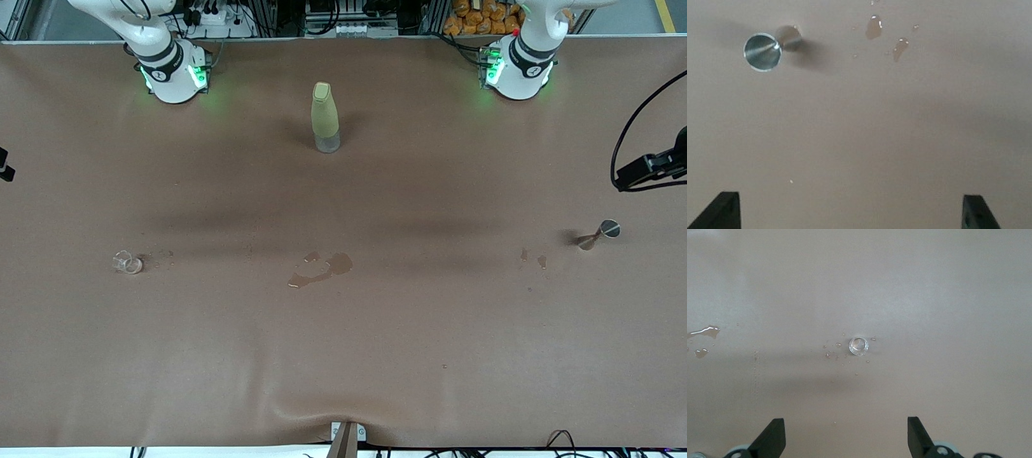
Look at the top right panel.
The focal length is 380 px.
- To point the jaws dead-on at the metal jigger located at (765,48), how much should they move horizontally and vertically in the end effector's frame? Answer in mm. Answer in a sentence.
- To center the metal jigger located at (765,48) on the tool axis, the gripper moves 131 millimeters left and 65 millimeters up.
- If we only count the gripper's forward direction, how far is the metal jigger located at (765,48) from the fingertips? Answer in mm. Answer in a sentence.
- Along the tool axis, the metal jigger located at (765,48) sits beyond the tool tip by 327 millimeters.
